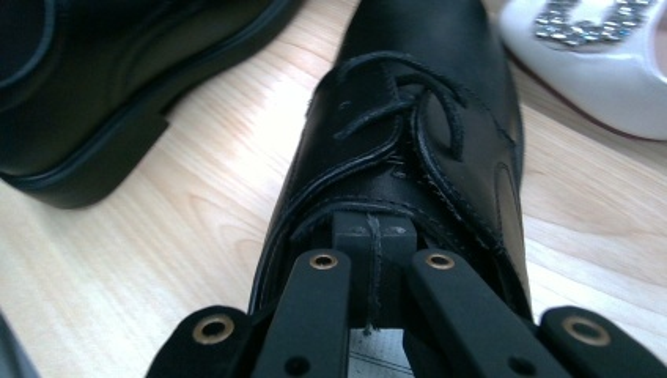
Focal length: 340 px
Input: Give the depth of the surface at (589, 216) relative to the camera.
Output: about 167 mm
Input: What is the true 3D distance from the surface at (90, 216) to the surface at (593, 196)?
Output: about 296 mm
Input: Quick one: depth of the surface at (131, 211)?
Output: about 220 mm
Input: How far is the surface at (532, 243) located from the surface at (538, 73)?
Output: about 90 mm
